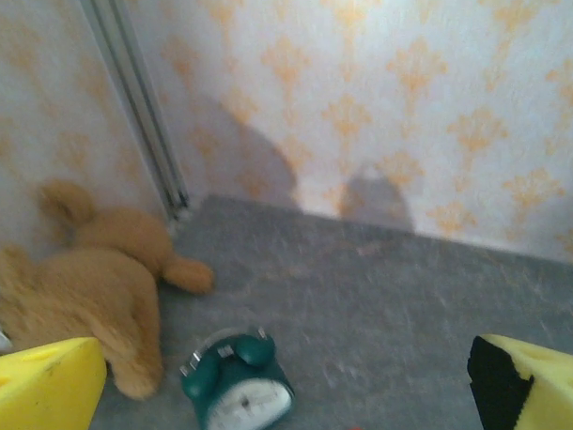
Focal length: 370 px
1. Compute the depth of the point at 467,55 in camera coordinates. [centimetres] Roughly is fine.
About 35 cm
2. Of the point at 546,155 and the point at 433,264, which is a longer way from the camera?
The point at 433,264
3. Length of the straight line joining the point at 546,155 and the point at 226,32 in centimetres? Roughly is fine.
About 37 cm
